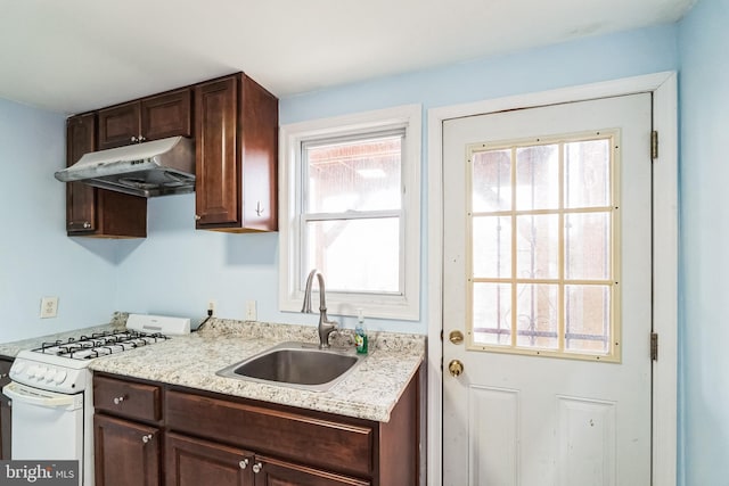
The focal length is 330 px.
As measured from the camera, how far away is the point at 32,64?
156 centimetres

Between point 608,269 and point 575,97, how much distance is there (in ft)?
2.38

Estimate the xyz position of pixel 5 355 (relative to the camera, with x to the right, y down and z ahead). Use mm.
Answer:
(-1916, 601, 1740)

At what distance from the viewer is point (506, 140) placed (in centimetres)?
147

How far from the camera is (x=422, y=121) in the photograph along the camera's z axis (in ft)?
5.30

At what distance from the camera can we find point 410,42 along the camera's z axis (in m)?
1.40

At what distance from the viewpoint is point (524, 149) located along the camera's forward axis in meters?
1.45

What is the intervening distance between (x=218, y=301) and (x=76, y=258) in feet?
3.47

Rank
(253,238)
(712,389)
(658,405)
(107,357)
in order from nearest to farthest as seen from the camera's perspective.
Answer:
1. (712,389)
2. (658,405)
3. (107,357)
4. (253,238)

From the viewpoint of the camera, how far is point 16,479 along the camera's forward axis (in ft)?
5.07

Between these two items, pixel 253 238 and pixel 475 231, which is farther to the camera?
pixel 253 238

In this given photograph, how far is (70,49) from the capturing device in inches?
57.1

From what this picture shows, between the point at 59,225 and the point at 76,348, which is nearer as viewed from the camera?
the point at 76,348

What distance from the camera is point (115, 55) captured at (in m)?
1.49

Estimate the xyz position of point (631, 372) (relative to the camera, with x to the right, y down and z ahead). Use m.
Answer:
(1.06, 0.52, 1.29)

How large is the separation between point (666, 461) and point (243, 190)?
6.84ft

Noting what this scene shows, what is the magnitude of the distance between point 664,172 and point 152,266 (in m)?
2.83

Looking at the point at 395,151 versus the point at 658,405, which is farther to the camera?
the point at 395,151

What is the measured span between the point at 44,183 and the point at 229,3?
1.81 m

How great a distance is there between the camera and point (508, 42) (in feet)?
4.59

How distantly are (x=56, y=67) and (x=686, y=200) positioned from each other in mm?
2794

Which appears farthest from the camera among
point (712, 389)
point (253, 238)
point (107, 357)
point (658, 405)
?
point (253, 238)

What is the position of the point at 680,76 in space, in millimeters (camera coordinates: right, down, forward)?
(1191, -626, 1229)
